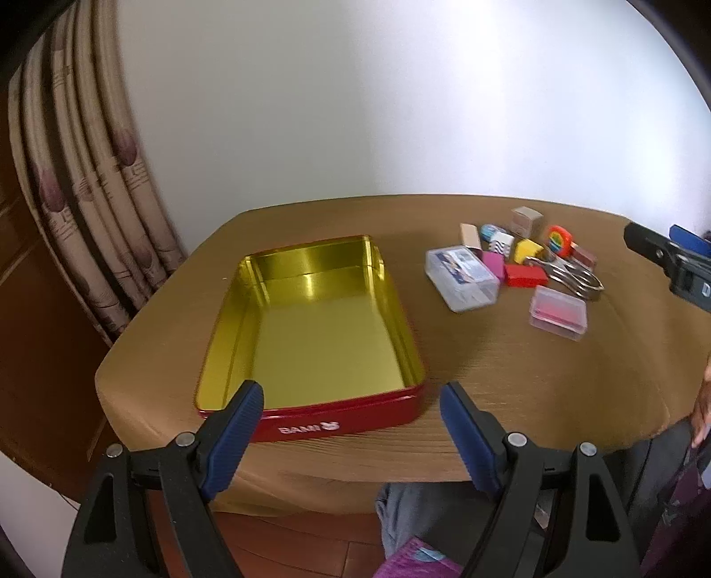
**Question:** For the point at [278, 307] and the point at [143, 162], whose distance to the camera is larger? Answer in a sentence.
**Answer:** In this photo, of the point at [278, 307] and the point at [143, 162], the more distant one is the point at [143, 162].

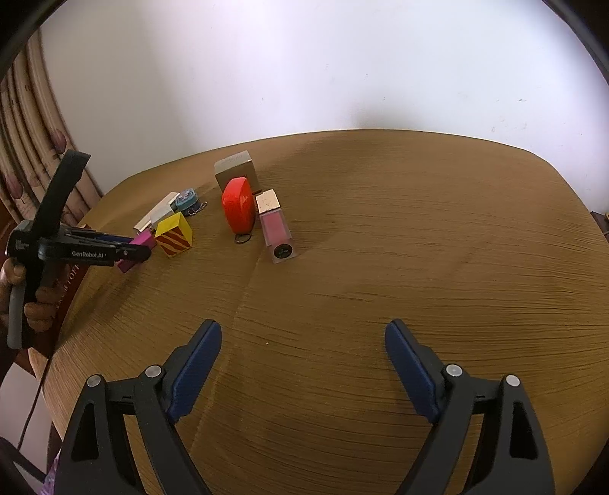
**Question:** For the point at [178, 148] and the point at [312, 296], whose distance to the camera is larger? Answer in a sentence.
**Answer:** In this photo, of the point at [178, 148] and the point at [312, 296], the more distant one is the point at [178, 148].

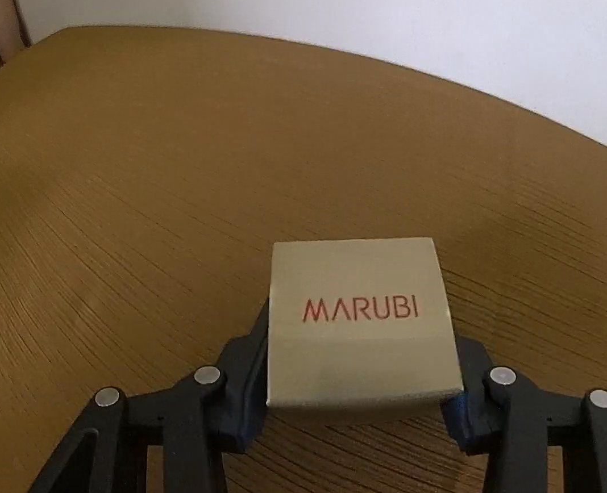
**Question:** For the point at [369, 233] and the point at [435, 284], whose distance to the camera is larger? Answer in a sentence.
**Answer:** In this photo, of the point at [369, 233] and the point at [435, 284], the more distant one is the point at [369, 233].

